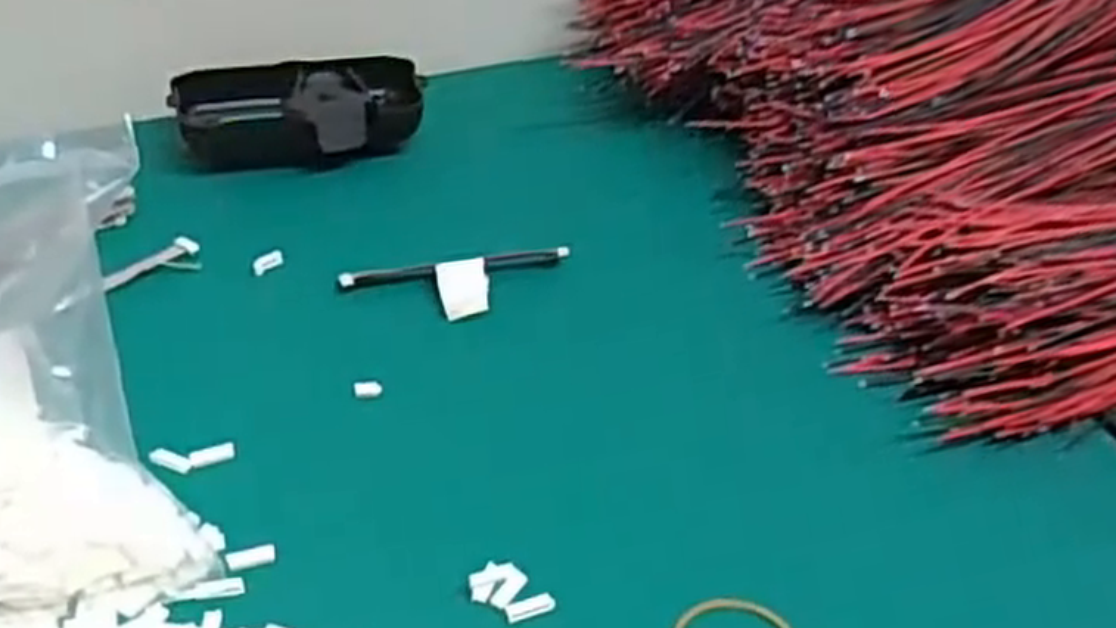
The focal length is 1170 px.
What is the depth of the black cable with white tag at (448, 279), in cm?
44.3
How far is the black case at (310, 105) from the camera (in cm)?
52.4
